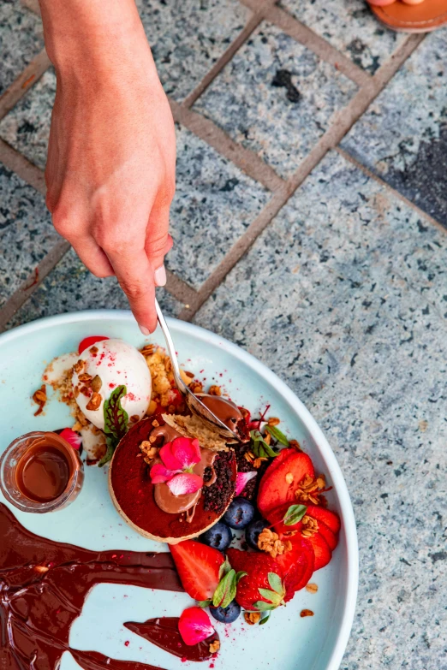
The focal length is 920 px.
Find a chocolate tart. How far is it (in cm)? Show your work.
Location: (143, 489)
Edges: (109, 471), (223, 513)
Apparent size = sqrt((223 - 109)^2 + (513 - 471)^2) = 121 px
True size: about 8.1 cm
Distance = focal length * true size / apparent size = 920 * 8.1 / 121 = 61.6 cm
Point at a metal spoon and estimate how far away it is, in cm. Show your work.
Location: (186, 390)
Edges: (155, 301), (232, 440)
Apparent size = sqrt((232 - 155)^2 + (440 - 301)^2) = 159 px
True size: about 10.6 cm
Distance = focal length * true size / apparent size = 920 * 10.6 / 159 = 61.3 cm
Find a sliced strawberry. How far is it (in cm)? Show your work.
Location: (280, 483)
Edges: (259, 510), (306, 454)
Apparent size = sqrt((306 - 259)^2 + (510 - 454)^2) = 73 px
True size: about 4.9 cm
Distance = focal length * true size / apparent size = 920 * 4.9 / 73 = 61.8 cm
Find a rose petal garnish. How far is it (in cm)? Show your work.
Location: (194, 625)
Edges: (194, 607), (194, 643)
Apparent size = 643 - 607 = 36 px
True size: about 2.4 cm
Distance = focal length * true size / apparent size = 920 * 2.4 / 36 = 61.3 cm
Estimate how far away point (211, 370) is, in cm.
64.7
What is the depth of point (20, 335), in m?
0.63
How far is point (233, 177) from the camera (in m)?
0.70
